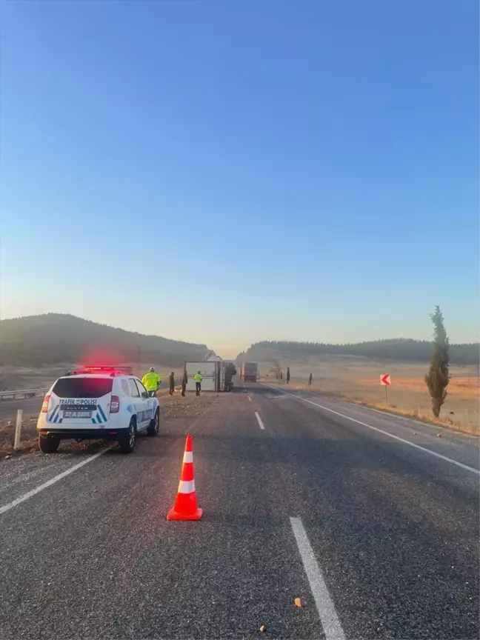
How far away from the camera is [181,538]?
535cm

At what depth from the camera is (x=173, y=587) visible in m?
4.12

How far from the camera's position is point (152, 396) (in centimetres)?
1402

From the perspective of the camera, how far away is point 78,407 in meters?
10.4

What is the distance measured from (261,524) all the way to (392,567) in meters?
1.66

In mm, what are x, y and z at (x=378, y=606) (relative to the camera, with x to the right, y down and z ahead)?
(1075, 2228, 3854)

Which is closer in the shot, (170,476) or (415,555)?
(415,555)

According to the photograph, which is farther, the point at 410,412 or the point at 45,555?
the point at 410,412

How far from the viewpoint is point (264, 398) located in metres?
33.5

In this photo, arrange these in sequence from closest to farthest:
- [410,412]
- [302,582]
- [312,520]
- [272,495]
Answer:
[302,582] → [312,520] → [272,495] → [410,412]

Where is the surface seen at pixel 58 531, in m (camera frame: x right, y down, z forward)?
(-2.03, 2.36, 5.52)

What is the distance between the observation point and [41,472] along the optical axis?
877 cm

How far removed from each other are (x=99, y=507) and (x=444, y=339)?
2940 centimetres

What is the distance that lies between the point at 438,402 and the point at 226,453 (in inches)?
889

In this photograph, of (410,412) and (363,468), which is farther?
(410,412)

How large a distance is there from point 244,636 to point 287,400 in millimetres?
29189

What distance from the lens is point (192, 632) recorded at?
3428mm

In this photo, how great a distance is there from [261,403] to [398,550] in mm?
23807

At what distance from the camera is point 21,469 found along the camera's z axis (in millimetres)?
9062

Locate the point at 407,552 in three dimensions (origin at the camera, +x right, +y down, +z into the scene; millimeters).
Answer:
(1711, 2376, 5051)

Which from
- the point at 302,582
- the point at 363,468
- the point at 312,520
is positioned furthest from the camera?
the point at 363,468

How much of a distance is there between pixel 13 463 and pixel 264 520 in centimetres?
605

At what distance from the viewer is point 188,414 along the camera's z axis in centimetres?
2073
